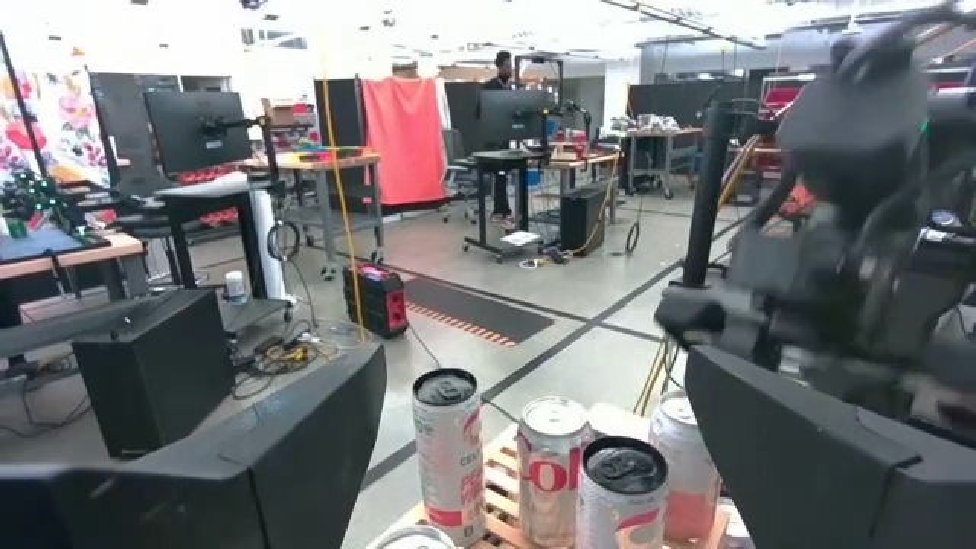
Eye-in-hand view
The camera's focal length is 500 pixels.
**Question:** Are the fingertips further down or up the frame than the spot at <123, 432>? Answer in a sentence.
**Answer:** In the frame, the fingertips appear further up.

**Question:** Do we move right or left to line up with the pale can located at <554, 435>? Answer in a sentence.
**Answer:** To reach the pale can located at <554, 435>, the hand has to go right.

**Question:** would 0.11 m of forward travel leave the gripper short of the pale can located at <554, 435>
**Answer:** yep

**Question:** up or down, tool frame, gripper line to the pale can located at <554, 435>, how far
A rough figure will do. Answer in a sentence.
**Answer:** In the tool frame, the pale can located at <554, 435>'s up/down displacement from the approach line is 0.20 m down.

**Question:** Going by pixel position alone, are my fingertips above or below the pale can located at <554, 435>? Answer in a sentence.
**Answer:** The fingertips appear above the pale can located at <554, 435> in the 2D image.

